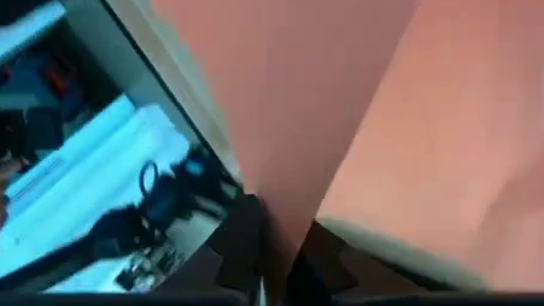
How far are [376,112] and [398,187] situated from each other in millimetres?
64

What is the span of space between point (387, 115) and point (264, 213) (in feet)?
0.504

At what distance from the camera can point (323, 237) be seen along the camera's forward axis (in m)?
0.079

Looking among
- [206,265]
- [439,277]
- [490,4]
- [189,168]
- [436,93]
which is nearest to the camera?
[206,265]

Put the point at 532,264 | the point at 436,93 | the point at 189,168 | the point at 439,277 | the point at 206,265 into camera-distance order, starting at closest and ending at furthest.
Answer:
1. the point at 206,265
2. the point at 436,93
3. the point at 532,264
4. the point at 439,277
5. the point at 189,168

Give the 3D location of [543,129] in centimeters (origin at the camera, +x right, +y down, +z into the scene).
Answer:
(11.1, -1.0, 17.3)

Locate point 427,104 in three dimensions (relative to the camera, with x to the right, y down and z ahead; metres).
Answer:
(0.076, -0.024, 0.202)

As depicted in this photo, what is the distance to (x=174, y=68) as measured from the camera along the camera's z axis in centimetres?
36.9

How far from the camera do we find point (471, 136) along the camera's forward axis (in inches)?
7.88

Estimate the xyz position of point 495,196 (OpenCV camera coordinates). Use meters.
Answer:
(0.116, 0.023, 0.219)

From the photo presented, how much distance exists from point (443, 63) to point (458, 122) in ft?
0.110

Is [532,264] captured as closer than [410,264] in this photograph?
Yes

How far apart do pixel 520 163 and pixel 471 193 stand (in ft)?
0.132

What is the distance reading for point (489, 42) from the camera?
0.161 metres

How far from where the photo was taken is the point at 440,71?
0.184 meters

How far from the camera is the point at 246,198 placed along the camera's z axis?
0.101m

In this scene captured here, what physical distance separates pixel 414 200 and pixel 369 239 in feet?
0.313

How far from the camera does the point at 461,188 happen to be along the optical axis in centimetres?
23.1

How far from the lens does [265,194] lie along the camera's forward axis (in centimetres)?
10.2

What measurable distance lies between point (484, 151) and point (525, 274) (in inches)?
3.81

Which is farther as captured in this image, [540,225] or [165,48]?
[165,48]

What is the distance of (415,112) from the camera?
212mm

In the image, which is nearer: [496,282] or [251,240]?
[251,240]
